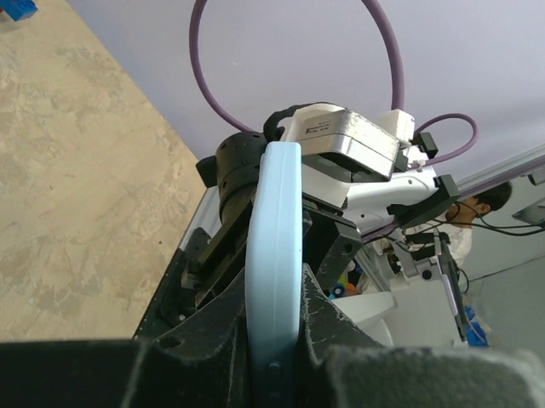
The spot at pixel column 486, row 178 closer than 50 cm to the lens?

no

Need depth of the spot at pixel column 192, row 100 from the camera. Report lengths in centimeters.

about 74.1 cm

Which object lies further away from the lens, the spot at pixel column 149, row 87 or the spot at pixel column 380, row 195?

the spot at pixel column 149, row 87

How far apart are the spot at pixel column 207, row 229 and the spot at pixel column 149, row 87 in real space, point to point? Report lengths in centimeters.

about 30.1 cm

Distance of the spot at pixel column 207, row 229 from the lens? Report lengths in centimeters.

about 70.6 cm

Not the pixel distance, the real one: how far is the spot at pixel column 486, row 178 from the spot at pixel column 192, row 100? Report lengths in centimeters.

about 62.5 cm

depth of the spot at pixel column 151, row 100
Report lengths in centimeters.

about 74.7 cm

